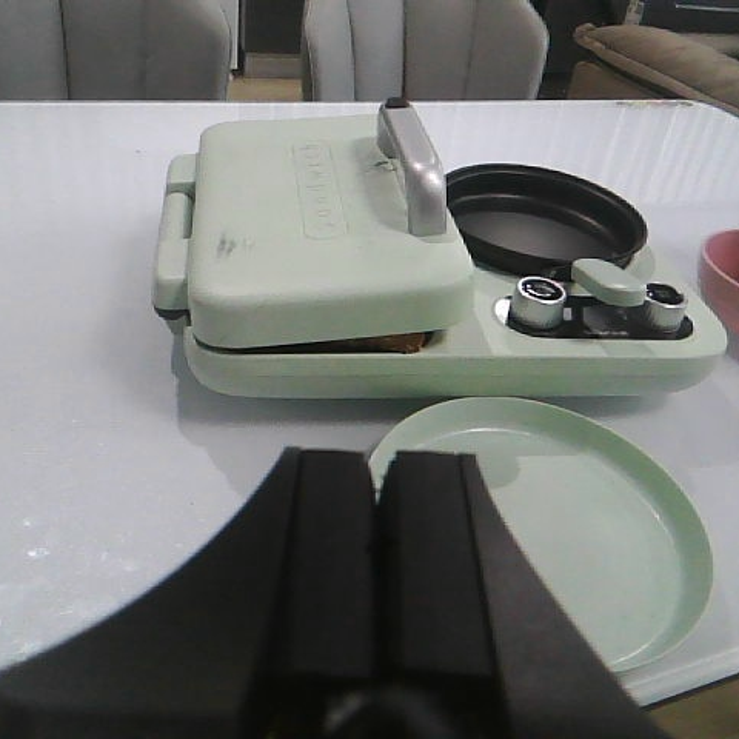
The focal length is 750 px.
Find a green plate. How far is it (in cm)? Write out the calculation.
Location: (604, 524)
Edge pixels: (431, 407), (699, 617)
Span in the image = √((699 - 431)² + (617 - 407)²) = 340 px
True span ≈ 17.5 cm
Distance from the camera = focal length × true span / span in the image = 750 × 17.5 / 340 = 38.6 cm
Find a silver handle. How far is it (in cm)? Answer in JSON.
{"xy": [402, 139], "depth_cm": 46.5}
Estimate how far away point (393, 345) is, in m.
0.430
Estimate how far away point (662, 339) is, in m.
0.479
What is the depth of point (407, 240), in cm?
43.9
